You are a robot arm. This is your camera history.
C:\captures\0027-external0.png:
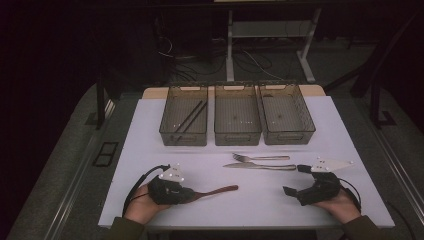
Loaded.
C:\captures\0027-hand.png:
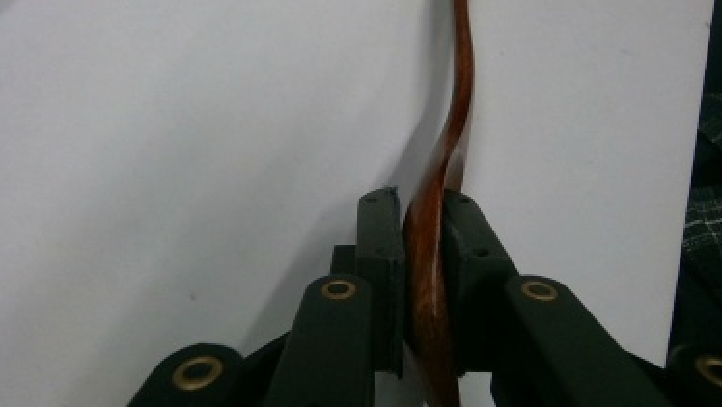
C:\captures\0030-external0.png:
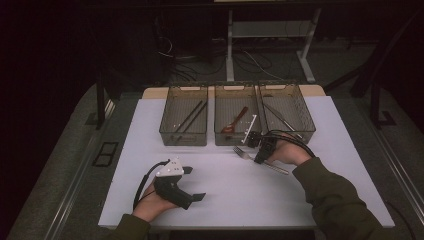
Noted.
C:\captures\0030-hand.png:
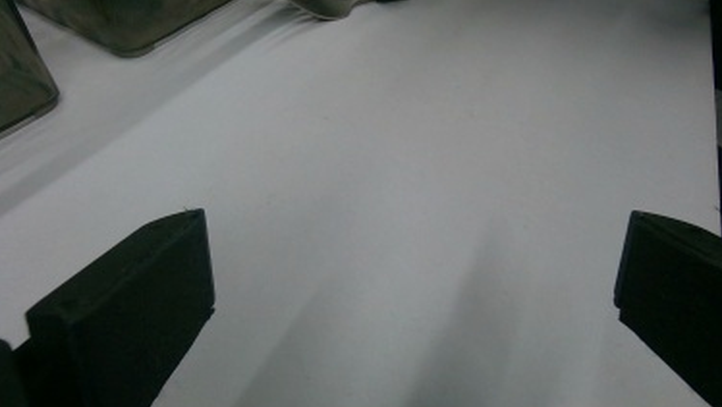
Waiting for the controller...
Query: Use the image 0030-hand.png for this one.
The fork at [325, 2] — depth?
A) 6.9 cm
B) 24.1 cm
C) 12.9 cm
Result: B)
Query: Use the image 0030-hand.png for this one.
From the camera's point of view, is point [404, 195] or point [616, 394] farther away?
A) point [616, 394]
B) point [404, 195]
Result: B)
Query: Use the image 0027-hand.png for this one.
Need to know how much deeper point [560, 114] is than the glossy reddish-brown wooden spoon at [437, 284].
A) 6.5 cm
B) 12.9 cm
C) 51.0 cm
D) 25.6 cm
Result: A)
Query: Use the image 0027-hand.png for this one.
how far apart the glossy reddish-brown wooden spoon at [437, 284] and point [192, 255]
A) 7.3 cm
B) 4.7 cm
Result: A)
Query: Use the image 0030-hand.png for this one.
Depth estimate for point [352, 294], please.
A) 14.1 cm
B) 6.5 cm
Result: A)
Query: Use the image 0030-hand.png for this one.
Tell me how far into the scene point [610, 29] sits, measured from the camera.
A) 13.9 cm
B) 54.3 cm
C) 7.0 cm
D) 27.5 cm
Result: D)
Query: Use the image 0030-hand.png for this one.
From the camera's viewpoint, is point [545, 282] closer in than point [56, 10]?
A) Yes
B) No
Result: A)
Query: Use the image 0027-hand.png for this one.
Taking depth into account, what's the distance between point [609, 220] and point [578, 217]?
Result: 1.1 cm
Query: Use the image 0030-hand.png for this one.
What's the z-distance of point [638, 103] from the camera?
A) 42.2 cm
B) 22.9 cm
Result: B)
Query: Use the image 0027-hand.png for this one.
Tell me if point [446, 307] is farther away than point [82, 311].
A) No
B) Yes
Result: A)
